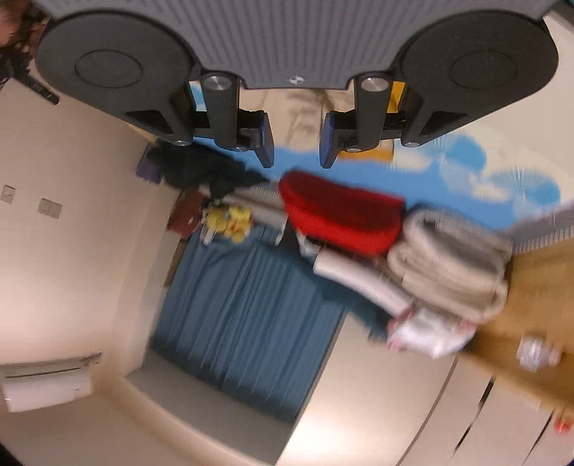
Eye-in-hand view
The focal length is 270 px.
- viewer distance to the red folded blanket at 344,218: 106.6 cm
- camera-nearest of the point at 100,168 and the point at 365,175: The point at 365,175
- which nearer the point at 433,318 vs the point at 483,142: The point at 483,142
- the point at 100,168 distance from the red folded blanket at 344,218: 150.7 cm
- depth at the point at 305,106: 55.2 cm
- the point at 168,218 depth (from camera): 183.2 cm
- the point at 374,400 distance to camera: 133.6 cm
